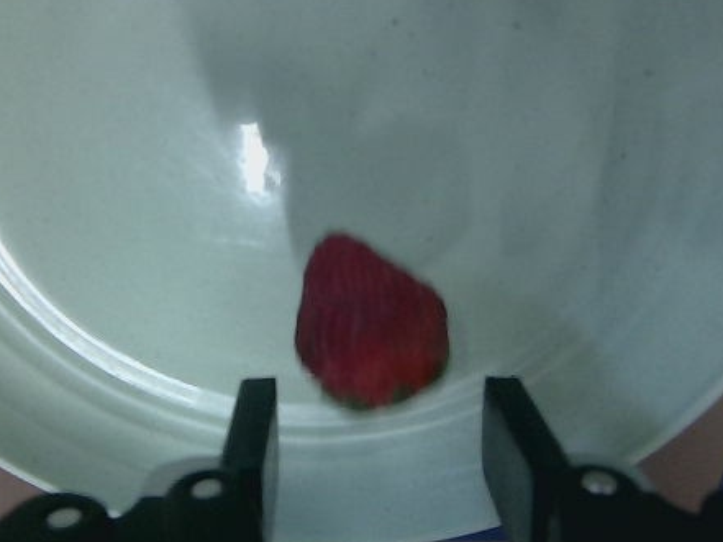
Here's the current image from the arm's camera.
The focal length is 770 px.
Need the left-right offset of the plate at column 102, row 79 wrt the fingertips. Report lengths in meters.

0.055 meters to the left

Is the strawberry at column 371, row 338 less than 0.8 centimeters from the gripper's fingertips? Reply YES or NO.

NO

